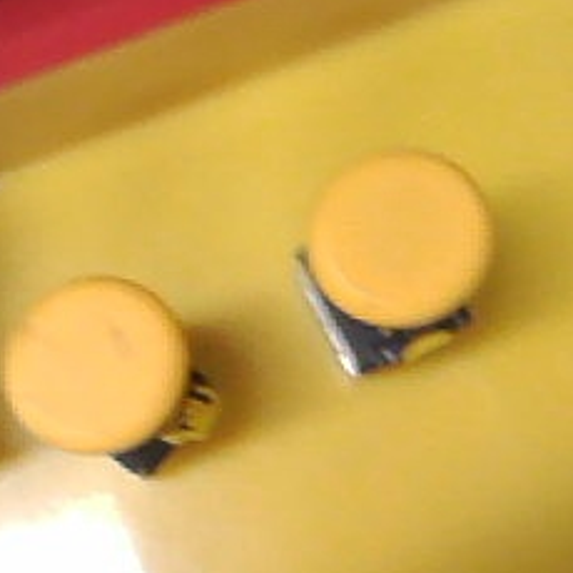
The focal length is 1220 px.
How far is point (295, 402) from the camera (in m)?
0.321
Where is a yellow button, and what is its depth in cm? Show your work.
Pixel: (399, 235)
Edges: (310, 240), (492, 240)
Apparent size = 492 - 310 = 182 px
Actual size ~ 3.7 cm
Depth = focal length * actual size / apparent size = 1220 * 3.7 / 182 = 24.8 cm
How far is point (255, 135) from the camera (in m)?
0.333
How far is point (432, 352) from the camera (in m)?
0.321
